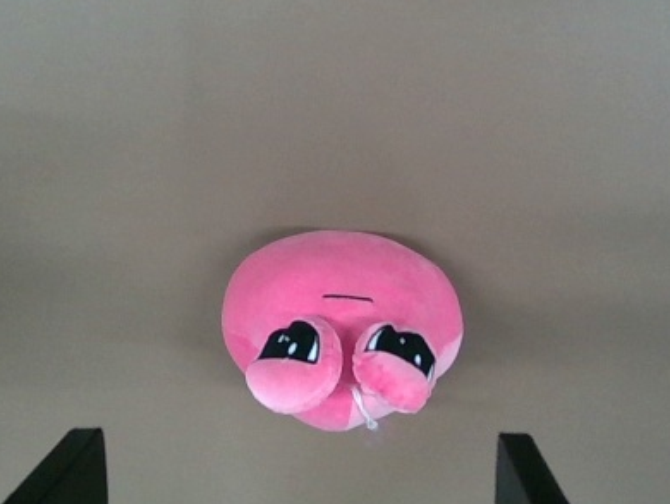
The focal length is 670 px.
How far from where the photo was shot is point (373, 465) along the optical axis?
2.121 feet

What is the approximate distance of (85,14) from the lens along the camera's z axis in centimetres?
53.0

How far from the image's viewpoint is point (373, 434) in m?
0.64

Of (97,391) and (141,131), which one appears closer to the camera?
(141,131)

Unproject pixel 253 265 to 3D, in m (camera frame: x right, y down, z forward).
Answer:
(-0.061, 0.010, 0.507)

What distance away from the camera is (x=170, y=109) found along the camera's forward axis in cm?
55.1

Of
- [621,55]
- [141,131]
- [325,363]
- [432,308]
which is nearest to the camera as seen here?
[325,363]

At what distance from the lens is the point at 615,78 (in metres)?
0.52

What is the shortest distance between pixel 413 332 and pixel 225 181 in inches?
8.95

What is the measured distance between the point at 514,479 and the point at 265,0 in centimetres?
46.6

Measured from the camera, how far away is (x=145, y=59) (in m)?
0.54

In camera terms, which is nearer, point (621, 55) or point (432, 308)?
point (432, 308)

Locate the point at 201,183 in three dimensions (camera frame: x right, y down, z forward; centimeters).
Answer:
(-11.3, -5.9, 56.9)

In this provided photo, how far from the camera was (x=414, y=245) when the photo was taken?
576 mm

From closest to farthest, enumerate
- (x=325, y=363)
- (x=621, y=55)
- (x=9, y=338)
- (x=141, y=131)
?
(x=325, y=363), (x=621, y=55), (x=141, y=131), (x=9, y=338)

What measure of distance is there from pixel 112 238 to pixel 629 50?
1.518ft

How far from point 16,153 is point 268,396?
334 millimetres

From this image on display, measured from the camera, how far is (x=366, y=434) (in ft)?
2.09

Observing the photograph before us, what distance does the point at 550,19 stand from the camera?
512mm

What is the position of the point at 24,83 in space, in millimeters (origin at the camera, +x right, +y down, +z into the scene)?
(-258, -141, 550)

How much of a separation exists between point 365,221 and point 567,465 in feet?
1.00

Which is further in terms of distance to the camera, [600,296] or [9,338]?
[9,338]

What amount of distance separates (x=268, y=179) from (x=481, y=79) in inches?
7.69
